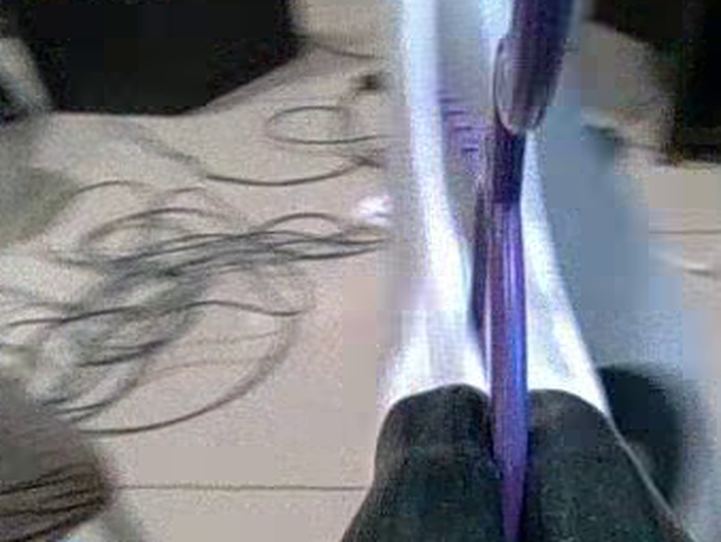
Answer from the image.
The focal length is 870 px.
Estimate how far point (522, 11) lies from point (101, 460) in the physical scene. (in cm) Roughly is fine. 70
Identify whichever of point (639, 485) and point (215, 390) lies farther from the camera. point (215, 390)
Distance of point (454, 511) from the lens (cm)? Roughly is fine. 7
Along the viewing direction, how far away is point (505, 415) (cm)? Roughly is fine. 8
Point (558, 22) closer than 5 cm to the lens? Nope
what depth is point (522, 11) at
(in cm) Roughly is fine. 8
